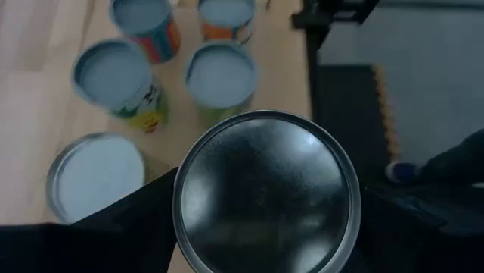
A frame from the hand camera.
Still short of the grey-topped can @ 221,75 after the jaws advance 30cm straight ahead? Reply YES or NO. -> NO
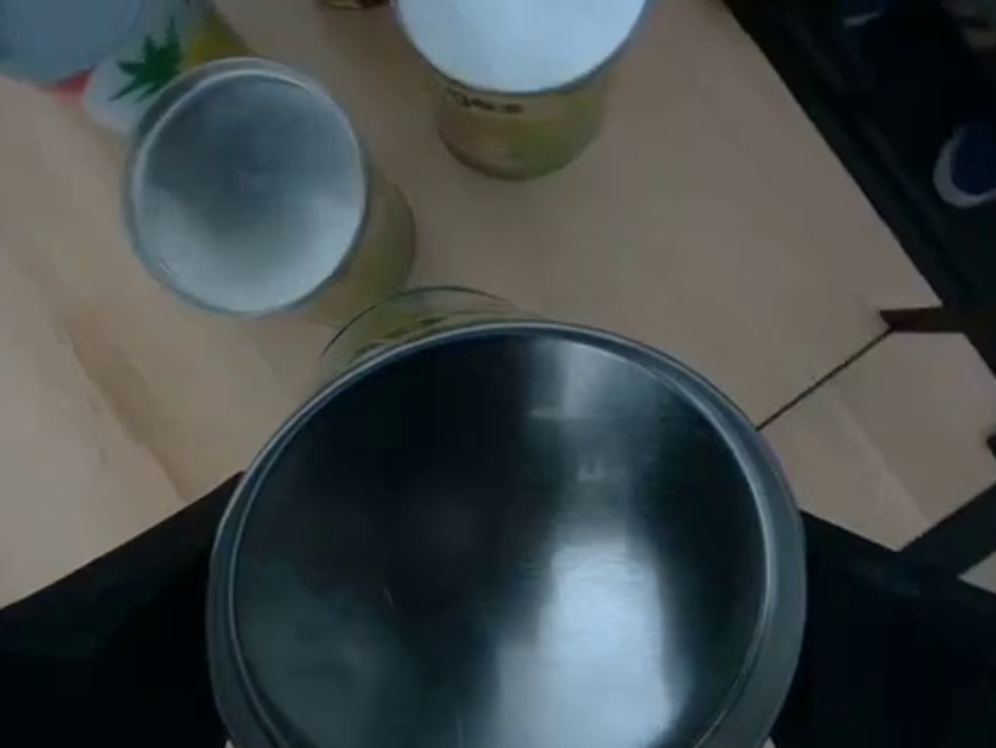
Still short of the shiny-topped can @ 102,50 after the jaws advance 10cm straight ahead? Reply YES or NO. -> YES
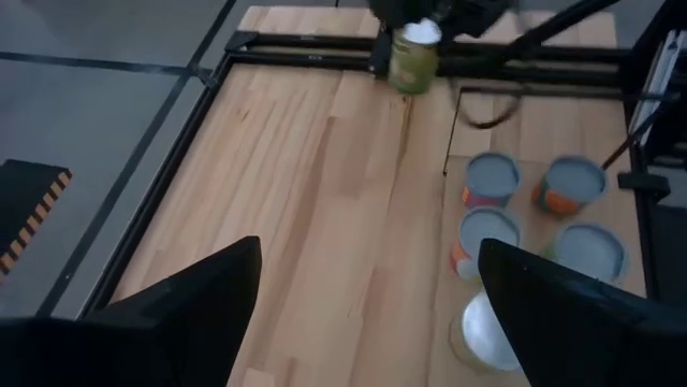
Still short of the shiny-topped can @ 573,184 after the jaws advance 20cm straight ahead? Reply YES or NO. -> YES
